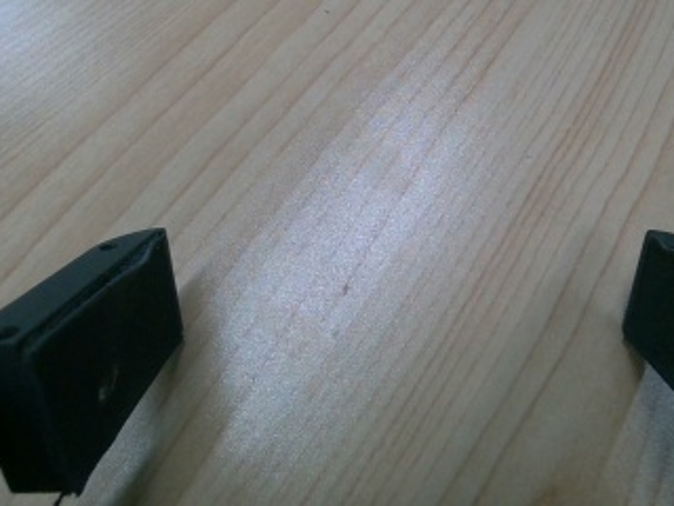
Prompt: From where this photo was taken, how far away is the spot at [165, 382]?
A: 1.2 inches
B: 2.1 inches
C: 3.7 inches
Response: C

Prompt: Compute the depth of the spot at [15, 308] in camera coordinates.
A: 4.0 inches
B: 0.9 inches
C: 1.5 inches
D: 2.4 inches
Response: D

Prompt: How far away does the spot at [603, 85] sit from the point where this was shot?
A: 4.6 inches
B: 9.0 inches
C: 6.4 inches
D: 12.7 inches
Response: A

Prompt: What's the z-distance of the spot at [165, 443] from the camera?
A: 3.5 inches
B: 5.1 inches
Response: A

